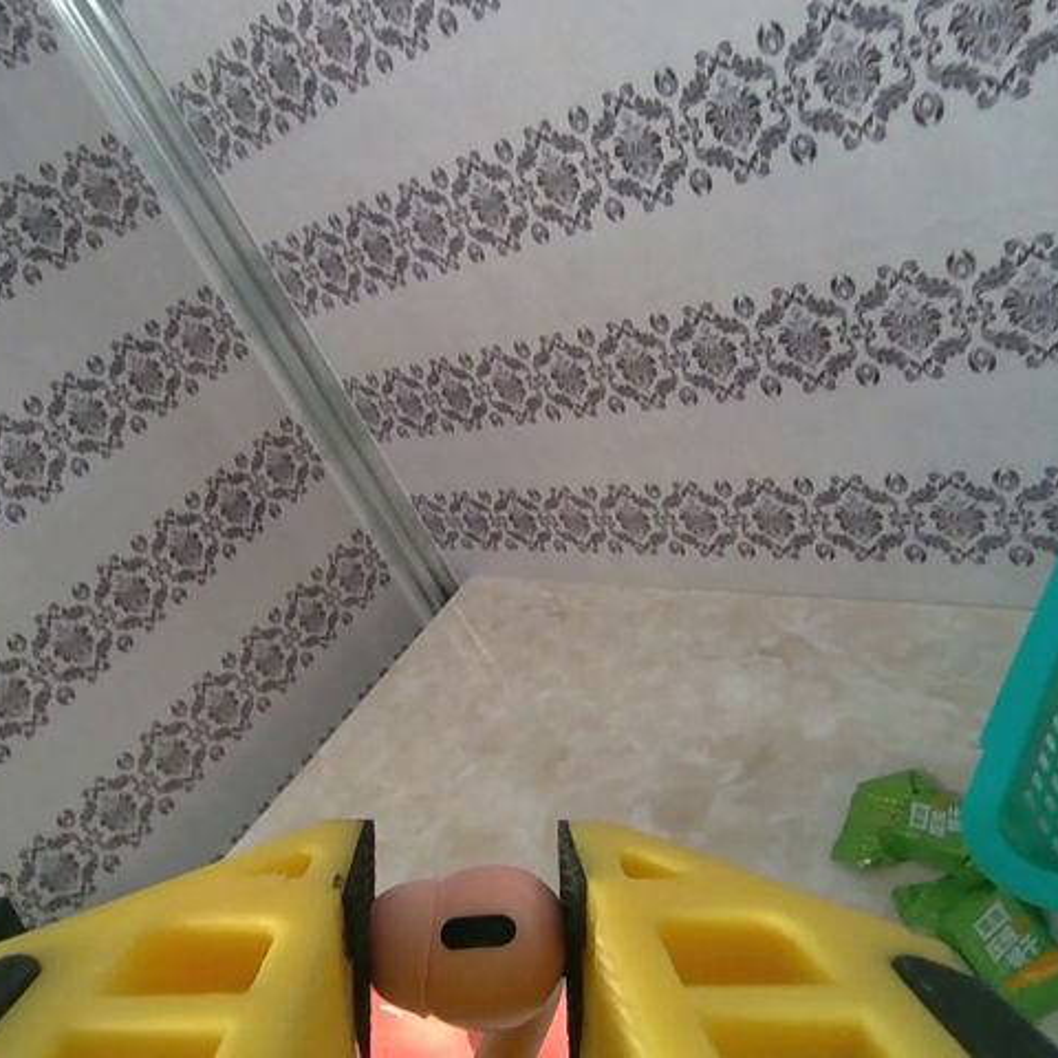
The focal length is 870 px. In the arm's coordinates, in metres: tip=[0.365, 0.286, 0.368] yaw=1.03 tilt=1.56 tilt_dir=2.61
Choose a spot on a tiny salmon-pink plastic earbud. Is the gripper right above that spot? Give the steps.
Tiny salmon-pink plastic earbud: pixel (461, 937)
Going straight down, the gripper lands at: (471, 865)
Error right in the image ≈ -0.001 m
Error up in the image ≈ -0.011 m
Image right, in the arm's axes = (cos(yaw), sin(yaw)) = (cos(1.03), sin(1.03)) = (0.515, 0.857)
Image up, in the arm's axes = (-sin(yaw), cos(yaw)) = (-0.857, 0.515)
Move = error right × image right + error up × image up = -0.001 × (0.515, 0.857) + (-0.011) × (-0.857, 0.515) = (0.009, -0.007) m
New position = tip + move = (0.365, 0.286) + (0.009, -0.007) = (0.374, 0.279) m
Length of the move = √(0.009² + (-0.007)²) = 0.011 m
Lined up (within 0.02 m)? 0.011 < 0.02, so yes
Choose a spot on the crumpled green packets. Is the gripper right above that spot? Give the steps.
Crumpled green packets: pixel (907, 818)
Going straight down, the gripper lands at: (471, 865)
Error right in the image ≈ 0.088 m
Error up in the image ≈ 0.262 m
Image right, in the arm's axes = (cos(yaw), sin(yaw)) = (cos(1.03), sin(1.03)) = (0.515, 0.857)
Image up, in the arm's axes = (-sin(yaw), cos(yaw)) = (-0.857, 0.515)
Move = error right × image right + error up × image up = 0.088 × (0.515, 0.857) + 0.262 × (-0.857, 0.515) = (-0.179, 0.210) m
New position = tip + move = (0.365, 0.286) + (-0.179, 0.210) = (0.186, 0.496) m
Length of the move = √((-0.179)² + 0.210²) = 0.276 m
Lined up (within 0.02 m)? 0.276 ≥ 0.02, so no
